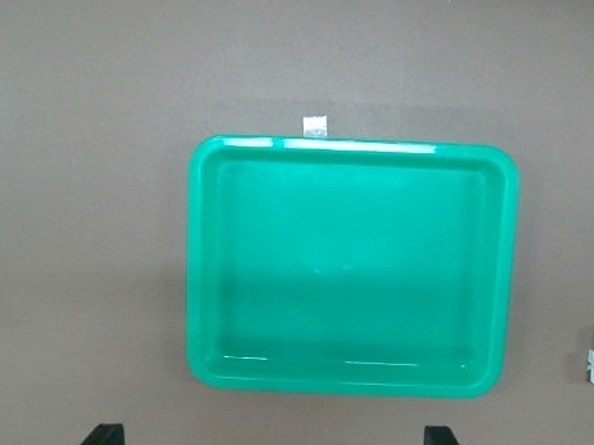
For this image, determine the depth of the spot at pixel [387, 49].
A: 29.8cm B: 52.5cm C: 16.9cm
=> B
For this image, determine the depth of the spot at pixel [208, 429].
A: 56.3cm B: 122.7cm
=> A
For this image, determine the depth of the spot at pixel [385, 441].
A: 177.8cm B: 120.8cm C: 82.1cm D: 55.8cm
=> D
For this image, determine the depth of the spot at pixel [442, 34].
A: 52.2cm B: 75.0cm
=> A
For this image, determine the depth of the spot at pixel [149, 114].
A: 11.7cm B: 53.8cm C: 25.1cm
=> B
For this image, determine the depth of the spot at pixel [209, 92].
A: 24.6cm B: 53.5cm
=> B
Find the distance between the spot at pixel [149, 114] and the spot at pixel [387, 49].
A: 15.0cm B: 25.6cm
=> B
